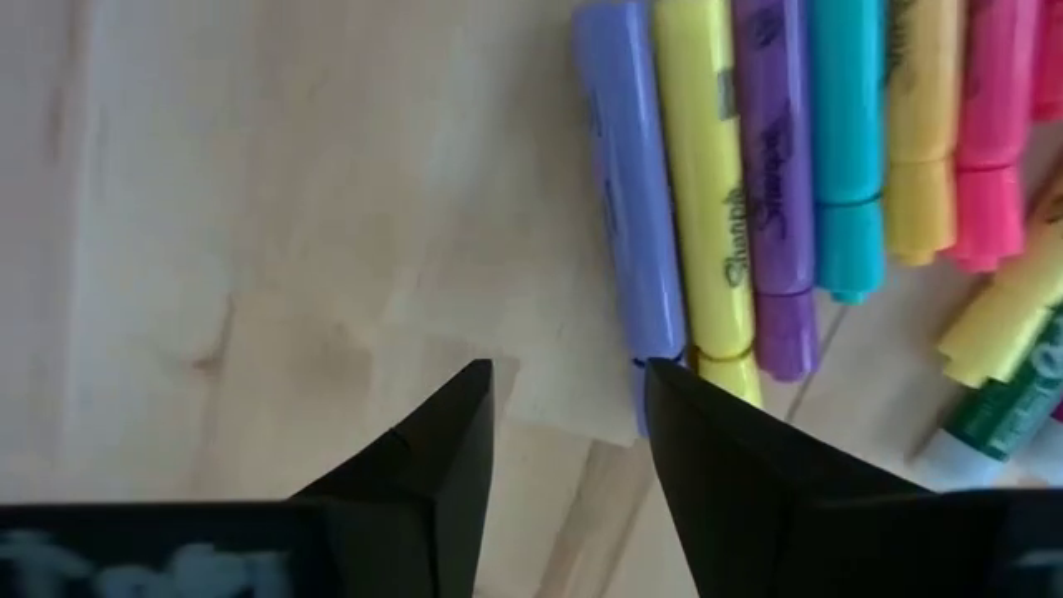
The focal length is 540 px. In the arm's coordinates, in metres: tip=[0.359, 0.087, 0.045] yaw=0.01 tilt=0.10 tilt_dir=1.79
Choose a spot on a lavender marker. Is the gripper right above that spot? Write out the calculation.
Lavender marker: pixel (628, 200)
Going straight down, the gripper lands at: (566, 310)
Offset right in the picture ≈ 0.014 m
Offset up in the picture ≈ 0.034 m
Picture right, in the arm's axes = (cos(yaw), sin(yaw)) = (cos(0.01), sin(0.01)) = (1.000, 0.010)
Picture up, in the arm's axes = (-sin(yaw), cos(yaw)) = (-0.010, 1.000)
Move = offset right × picture right + offset up × picture up = 0.014 × (1.000, 0.010) + 0.034 × (-0.010, 1.000) = (0.014, 0.034) m
Goal = tip + move = (0.359, 0.087) + (0.014, 0.034) = (0.373, 0.121) m
Distance to move = √(0.014² + 0.034²) = 0.037 m
Lined up (within 0.02 m)? 0.037 ≥ 0.02, so no
